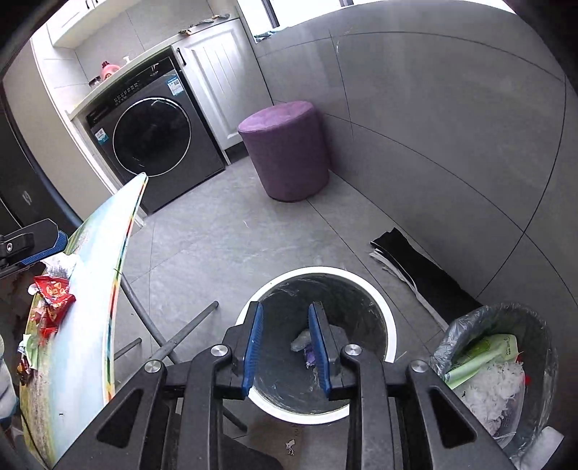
Estimate the camera's range to pixel (x=137, y=324). Roughly is fine.
0.76 m
I'm trying to tell which is farther from the camera, pixel (x=173, y=308) or pixel (x=416, y=107).
pixel (x=173, y=308)
Give the depth of pixel (x=221, y=172) relative to the camera. Roughly is fine.
1.32 m
Tell me how much more distant pixel (x=317, y=111) is than pixel (x=277, y=342). Roughly is fine.
0.35 m
